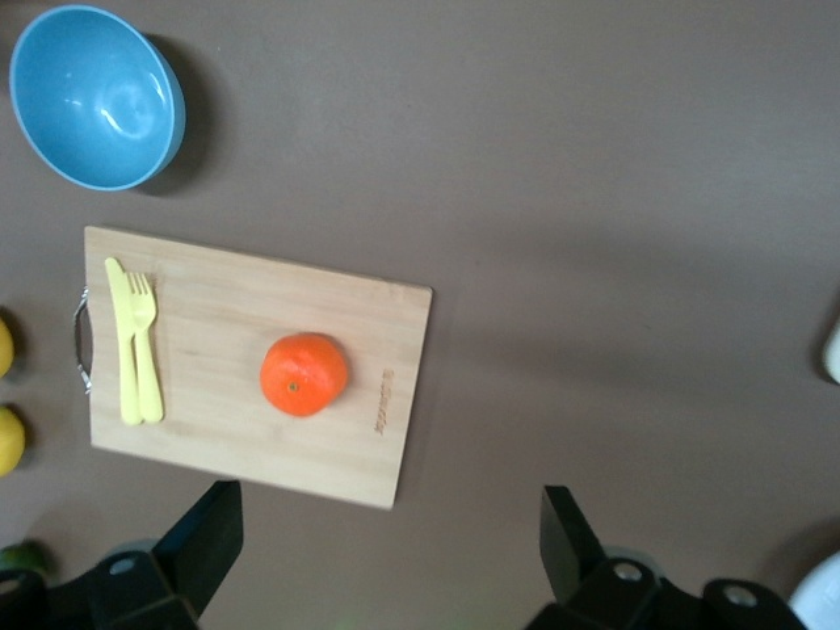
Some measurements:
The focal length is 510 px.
(1) Identify whether the orange is left or right of the gripper in the image.
Solution: left
(2) Along the line the hand is pointing, how far ahead of the fingertips does the orange lie? (in meters) Leave out the unit.
Solution: 0.271
